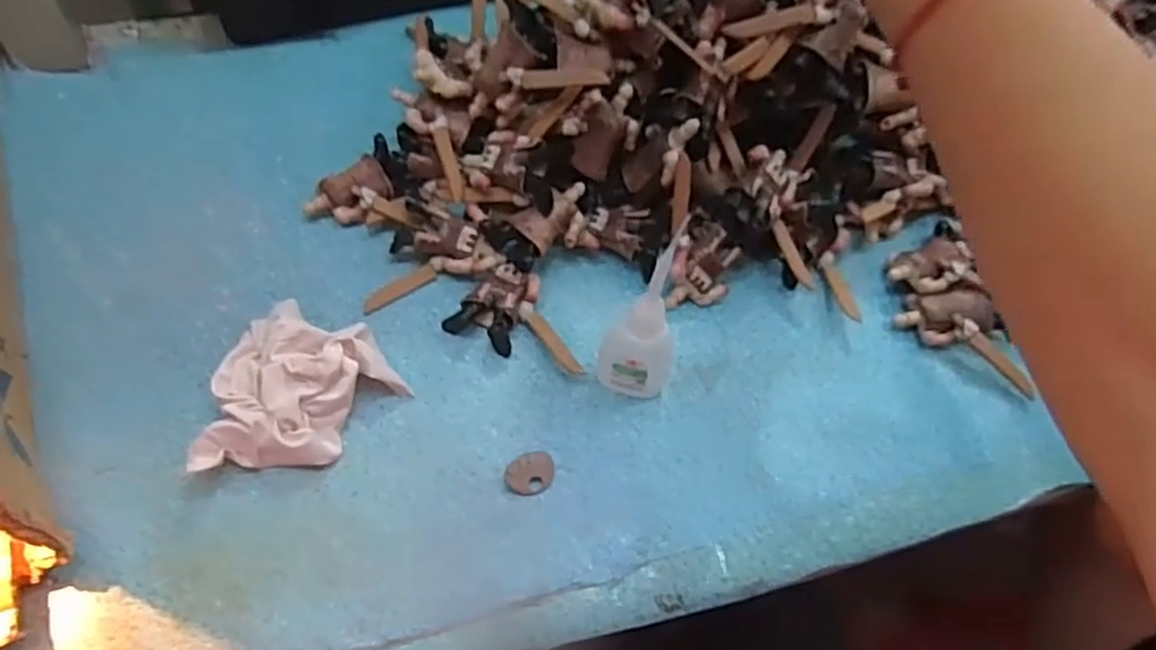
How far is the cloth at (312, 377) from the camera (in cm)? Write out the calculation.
Endpoints: (210, 389), (410, 389)
True size ~ 9.5 cm
Apparent size = 410 - 210 = 200 px
Focal length ~ 730 px
Distance from the camera = focal length * true size / apparent size = 730 * 9.5 / 200 = 34.7 cm
